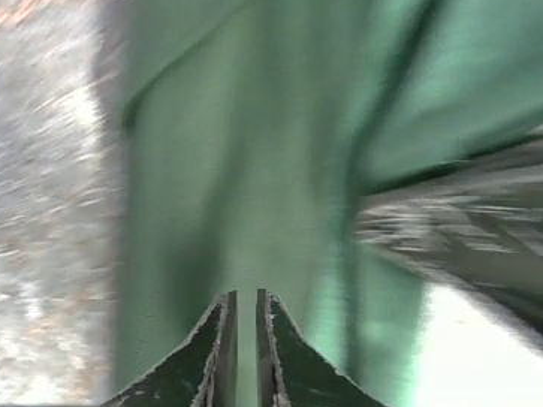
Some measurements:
- pixel column 298, row 265 depth: 7 inches.
- pixel column 265, row 78 depth value: 6 inches.
- depth reading for pixel column 518, row 395: 11 inches.
